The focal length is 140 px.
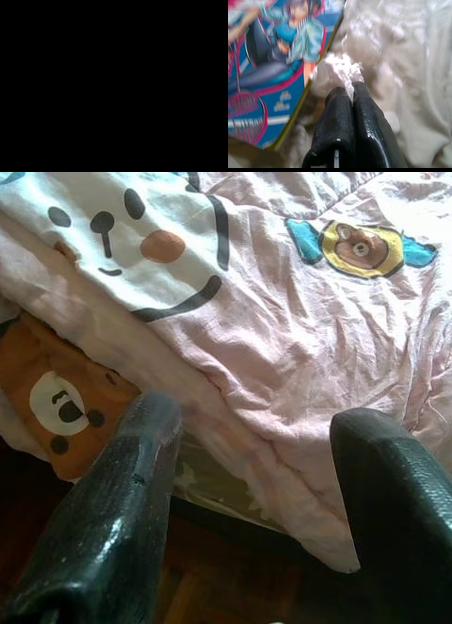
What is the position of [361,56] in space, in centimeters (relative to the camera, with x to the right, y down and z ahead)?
(2.4, -3.0, 15.7)

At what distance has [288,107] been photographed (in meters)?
0.127

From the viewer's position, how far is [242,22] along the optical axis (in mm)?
166

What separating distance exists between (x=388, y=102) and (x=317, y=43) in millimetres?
103

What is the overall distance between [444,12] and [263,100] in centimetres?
29.9

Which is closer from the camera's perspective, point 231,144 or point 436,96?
point 231,144

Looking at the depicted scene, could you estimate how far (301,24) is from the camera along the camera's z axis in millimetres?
174

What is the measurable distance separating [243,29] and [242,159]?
0.457 feet

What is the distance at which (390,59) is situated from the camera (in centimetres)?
17.8

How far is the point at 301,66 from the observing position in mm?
146

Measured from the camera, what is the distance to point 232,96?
131mm

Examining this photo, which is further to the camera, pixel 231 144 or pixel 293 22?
pixel 293 22

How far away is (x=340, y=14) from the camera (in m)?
0.187

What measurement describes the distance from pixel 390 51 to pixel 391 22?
0.054m

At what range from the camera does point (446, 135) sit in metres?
0.152

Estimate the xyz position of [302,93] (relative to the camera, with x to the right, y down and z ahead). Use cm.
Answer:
(-3.5, 0.9, 13.2)

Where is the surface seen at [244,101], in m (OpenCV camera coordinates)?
(-0.088, 0.017, 0.129)

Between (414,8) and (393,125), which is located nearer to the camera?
(393,125)

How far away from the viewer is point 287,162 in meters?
0.134

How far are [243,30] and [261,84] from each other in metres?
0.076

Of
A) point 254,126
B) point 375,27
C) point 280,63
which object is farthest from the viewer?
point 375,27

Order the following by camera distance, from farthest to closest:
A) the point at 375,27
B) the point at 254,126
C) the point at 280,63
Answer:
the point at 375,27, the point at 280,63, the point at 254,126

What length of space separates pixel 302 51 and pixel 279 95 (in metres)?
0.055
